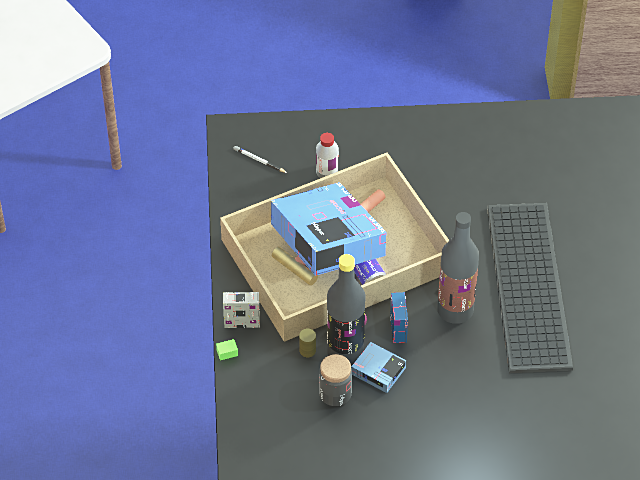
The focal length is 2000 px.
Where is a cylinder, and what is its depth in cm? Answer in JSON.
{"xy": [307, 342], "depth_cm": 405.0}
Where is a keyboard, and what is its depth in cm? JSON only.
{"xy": [529, 288], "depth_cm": 418.3}
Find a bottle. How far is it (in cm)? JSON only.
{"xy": [326, 156], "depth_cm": 432.5}
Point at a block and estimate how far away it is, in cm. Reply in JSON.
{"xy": [227, 349], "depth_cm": 407.7}
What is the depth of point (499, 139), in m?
4.46
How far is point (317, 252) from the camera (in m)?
4.06
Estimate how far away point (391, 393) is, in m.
4.04
